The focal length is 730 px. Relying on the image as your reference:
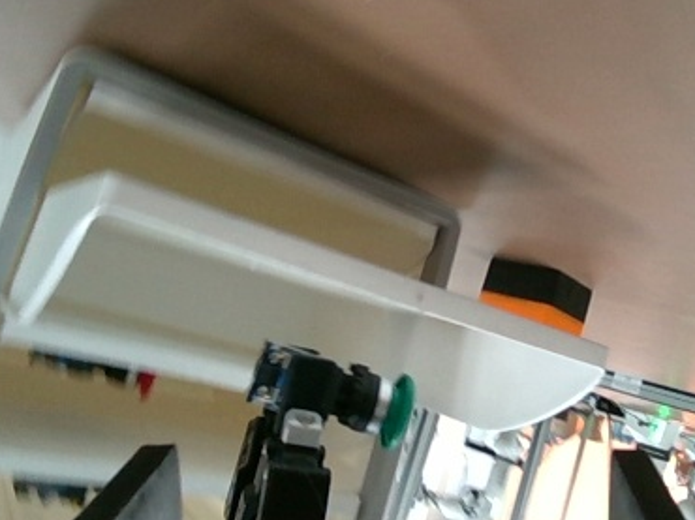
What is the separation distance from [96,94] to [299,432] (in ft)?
0.70

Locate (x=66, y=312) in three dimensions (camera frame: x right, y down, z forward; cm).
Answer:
(-15.4, 2.8, 42.8)

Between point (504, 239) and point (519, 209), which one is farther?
point (504, 239)

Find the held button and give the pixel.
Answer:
(380, 400)

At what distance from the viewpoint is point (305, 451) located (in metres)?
0.38

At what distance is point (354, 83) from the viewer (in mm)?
340

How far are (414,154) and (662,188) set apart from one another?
14.6 centimetres

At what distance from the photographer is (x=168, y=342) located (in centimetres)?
45.5

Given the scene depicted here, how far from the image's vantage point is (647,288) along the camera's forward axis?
56.8 centimetres

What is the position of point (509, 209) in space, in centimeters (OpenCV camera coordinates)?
(10.8, -3.4, 47.1)

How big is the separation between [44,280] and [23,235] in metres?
0.06

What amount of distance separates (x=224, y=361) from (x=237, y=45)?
20.6 cm

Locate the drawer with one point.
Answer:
[207, 260]

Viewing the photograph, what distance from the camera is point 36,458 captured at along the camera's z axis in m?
0.41

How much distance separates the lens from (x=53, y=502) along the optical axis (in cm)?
45.3

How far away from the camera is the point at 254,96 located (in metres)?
0.42

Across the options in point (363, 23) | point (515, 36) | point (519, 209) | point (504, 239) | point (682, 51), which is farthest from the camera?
point (504, 239)

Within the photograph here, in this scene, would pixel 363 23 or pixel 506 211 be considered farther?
pixel 506 211

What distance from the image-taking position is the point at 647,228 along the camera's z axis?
40.9 centimetres
